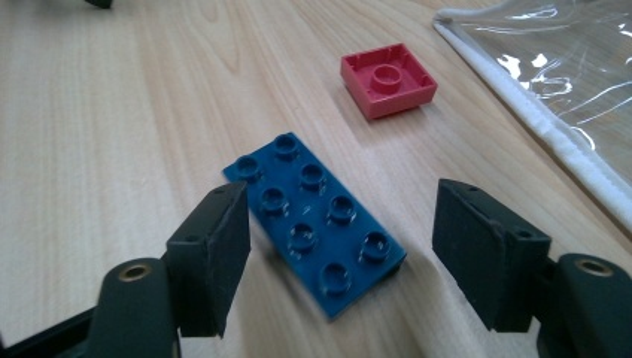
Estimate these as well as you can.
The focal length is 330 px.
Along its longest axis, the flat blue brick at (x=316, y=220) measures 62 mm.
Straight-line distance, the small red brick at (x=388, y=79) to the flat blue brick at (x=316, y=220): 78 mm.
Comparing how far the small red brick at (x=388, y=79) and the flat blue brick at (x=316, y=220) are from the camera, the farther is the small red brick.
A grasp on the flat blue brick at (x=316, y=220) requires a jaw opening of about 31 mm.
